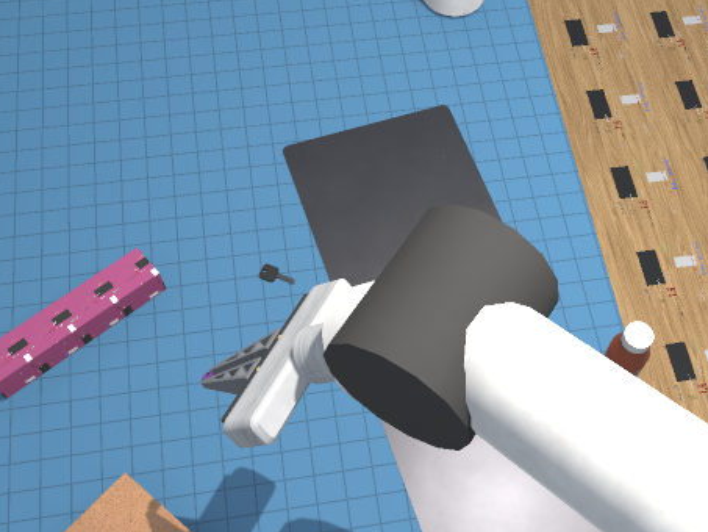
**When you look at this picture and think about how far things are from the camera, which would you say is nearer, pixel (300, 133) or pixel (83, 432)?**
Between pixel (300, 133) and pixel (83, 432), the one closer to the camera is pixel (83, 432).

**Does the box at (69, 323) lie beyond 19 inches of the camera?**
yep

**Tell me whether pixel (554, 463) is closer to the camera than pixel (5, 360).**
yep

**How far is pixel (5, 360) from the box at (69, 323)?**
A string stretched from pixel (5, 360) to the box at (69, 323) would measure 2.9 inches.

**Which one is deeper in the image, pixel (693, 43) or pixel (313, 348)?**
Ranking pixel (313, 348) and pixel (693, 43) by depth, the farther comes out as pixel (693, 43).

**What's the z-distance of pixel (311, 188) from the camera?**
From the lens, pixel (311, 188) is about 44.1 inches away.

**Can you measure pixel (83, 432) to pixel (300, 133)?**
The distance separating pixel (83, 432) and pixel (300, 133) is roughly 17.5 inches.

